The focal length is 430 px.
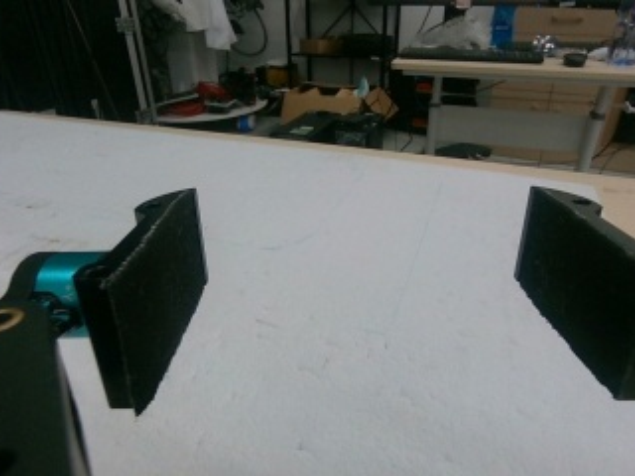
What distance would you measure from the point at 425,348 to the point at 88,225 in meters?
0.252

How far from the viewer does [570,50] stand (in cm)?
137.4

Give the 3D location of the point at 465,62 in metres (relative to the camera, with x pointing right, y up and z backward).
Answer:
(0.455, 0.540, -1.310)

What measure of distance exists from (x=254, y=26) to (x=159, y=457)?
3.581 meters

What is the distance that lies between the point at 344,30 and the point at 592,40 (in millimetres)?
1700

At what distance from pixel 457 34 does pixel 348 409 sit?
1.636 m

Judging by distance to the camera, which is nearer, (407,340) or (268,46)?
(407,340)

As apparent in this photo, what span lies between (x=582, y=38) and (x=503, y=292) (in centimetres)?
235.5

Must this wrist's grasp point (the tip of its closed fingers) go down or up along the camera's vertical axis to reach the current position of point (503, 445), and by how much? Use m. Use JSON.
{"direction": "down", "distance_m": 0.070}

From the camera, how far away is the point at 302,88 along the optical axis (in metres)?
2.868

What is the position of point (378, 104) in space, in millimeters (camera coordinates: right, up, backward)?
(375, 827, -2650)

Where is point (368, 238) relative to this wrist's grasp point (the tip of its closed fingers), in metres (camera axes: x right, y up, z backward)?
(0.023, 0.006, -0.179)

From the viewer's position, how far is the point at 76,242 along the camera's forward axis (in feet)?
0.966

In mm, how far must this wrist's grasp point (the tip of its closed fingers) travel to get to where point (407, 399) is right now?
91

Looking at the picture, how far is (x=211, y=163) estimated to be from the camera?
1.396 ft

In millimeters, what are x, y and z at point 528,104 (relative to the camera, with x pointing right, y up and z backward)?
(1058, 670, -2122)

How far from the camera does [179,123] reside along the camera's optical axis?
8.567 ft

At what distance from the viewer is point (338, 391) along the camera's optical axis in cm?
18.1

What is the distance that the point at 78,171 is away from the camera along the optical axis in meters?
0.413

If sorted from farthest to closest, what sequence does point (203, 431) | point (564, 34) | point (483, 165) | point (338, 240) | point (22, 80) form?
point (564, 34), point (22, 80), point (483, 165), point (338, 240), point (203, 431)

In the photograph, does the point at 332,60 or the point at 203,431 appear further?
the point at 332,60

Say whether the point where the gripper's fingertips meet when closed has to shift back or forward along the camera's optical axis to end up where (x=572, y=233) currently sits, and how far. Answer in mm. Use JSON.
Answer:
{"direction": "back", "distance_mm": 23}

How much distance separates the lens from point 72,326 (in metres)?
0.079

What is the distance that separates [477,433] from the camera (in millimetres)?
162

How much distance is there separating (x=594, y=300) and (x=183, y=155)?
1.385ft

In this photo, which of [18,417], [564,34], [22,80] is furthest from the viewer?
[564,34]

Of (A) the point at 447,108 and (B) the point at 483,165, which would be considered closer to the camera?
(B) the point at 483,165
